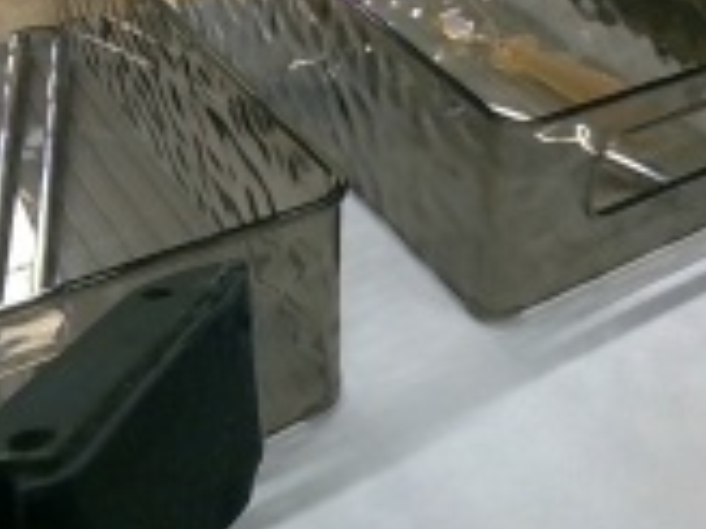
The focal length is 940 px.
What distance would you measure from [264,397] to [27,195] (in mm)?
139

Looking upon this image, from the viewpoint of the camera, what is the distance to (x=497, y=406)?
0.893 ft

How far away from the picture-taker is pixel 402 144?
30.1 centimetres

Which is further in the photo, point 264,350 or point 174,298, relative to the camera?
point 264,350

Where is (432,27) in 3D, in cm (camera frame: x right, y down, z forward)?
(3.9, -11.4, 44.8)

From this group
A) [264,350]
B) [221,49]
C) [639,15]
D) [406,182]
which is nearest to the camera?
[264,350]

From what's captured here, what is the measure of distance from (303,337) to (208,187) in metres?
0.090

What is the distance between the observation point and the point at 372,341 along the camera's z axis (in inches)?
11.54

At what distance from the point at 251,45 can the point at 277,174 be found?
144 millimetres

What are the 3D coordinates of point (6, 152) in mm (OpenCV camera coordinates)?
(-121, -41, 365)

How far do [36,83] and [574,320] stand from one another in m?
0.239

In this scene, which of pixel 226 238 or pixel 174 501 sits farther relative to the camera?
pixel 226 238

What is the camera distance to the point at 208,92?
0.285m

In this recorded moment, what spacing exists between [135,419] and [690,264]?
0.910 ft

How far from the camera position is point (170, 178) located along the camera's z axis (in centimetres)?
34.7

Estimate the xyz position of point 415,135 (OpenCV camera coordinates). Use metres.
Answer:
(0.020, -0.040, 0.292)

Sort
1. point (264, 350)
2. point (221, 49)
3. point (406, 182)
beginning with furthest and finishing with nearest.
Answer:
1. point (221, 49)
2. point (406, 182)
3. point (264, 350)

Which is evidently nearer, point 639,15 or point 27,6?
point 639,15

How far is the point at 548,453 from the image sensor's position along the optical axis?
0.846 ft

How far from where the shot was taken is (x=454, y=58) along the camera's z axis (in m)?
0.426

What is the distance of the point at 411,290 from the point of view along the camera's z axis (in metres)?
0.311

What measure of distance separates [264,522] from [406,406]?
52 mm

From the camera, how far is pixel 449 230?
0.293 meters
